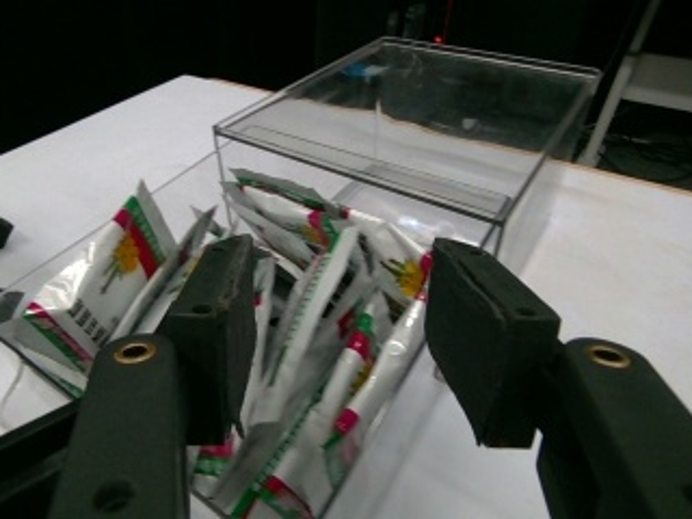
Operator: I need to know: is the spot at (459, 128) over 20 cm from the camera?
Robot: Yes.
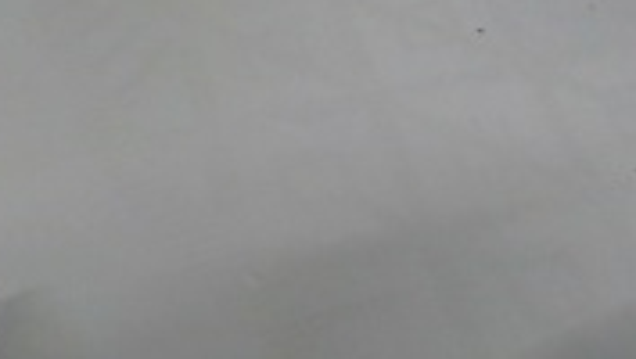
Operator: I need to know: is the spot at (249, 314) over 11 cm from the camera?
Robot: Yes.
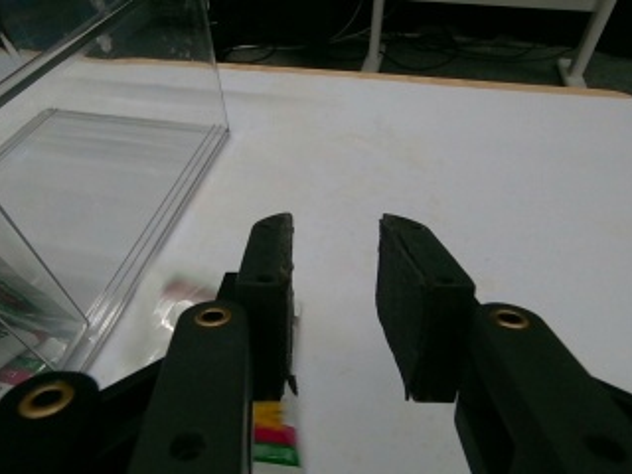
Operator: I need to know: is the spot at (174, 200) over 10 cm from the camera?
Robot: Yes.
